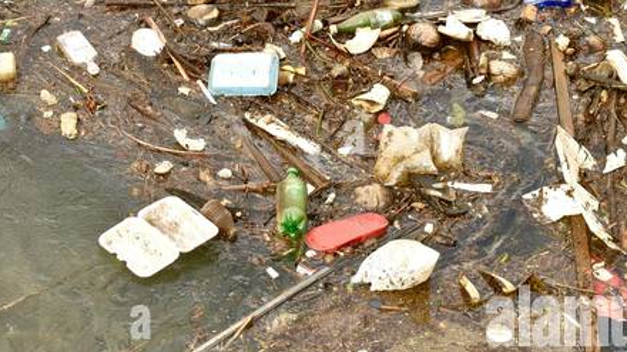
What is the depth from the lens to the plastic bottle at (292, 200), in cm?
412.9
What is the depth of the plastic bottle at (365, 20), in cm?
485.2
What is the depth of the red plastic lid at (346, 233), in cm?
408.6
